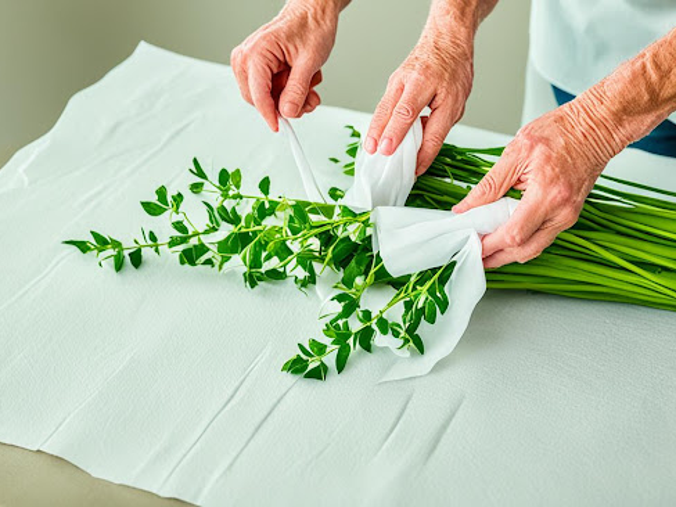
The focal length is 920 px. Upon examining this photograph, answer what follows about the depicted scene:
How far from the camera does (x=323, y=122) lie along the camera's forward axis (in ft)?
4.95

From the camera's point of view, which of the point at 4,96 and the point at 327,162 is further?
the point at 4,96

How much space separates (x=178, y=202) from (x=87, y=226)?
179 mm

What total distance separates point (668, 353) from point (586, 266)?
14 centimetres

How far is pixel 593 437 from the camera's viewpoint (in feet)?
3.09

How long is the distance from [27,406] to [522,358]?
548mm

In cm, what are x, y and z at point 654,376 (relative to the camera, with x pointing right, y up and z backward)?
(35, -14, -102)

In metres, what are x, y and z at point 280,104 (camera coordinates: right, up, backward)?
(-0.08, 0.20, -1.24)

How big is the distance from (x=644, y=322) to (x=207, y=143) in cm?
72

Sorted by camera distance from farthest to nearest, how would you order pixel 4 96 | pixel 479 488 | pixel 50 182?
1. pixel 4 96
2. pixel 50 182
3. pixel 479 488

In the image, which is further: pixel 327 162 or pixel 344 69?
pixel 344 69

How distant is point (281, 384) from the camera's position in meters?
1.01

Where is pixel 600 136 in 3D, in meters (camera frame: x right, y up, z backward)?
(0.30, 0.13, -1.04)

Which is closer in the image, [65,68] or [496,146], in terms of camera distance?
[496,146]

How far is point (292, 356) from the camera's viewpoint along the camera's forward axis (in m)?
1.05

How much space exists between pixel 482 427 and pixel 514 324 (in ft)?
0.59

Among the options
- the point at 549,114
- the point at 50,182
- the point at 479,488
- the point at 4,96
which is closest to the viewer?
the point at 479,488

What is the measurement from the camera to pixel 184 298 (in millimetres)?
1131

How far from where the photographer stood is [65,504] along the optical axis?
35.1 inches

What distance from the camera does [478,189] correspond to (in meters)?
1.06

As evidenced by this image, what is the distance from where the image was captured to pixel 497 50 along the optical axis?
8.87 ft

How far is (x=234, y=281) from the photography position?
3.80 ft

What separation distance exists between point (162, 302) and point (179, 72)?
0.63 metres
